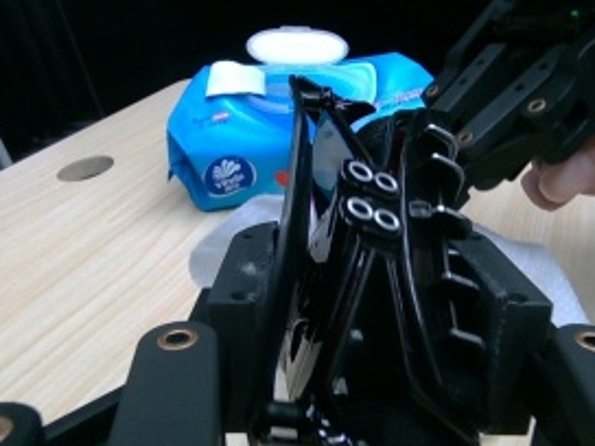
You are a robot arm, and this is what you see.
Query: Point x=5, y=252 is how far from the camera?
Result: approx. 332 mm
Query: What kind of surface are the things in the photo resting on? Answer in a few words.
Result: A light wood-grain tabletop
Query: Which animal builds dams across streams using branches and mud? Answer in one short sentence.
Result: Beavers build dams from branches and mud.
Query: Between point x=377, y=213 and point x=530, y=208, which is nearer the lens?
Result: point x=377, y=213
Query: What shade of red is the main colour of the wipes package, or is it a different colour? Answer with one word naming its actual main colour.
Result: Blue
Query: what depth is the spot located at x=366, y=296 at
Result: approx. 74 mm
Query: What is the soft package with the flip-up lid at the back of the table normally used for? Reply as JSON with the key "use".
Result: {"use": "holding and dispensing wet wipes"}
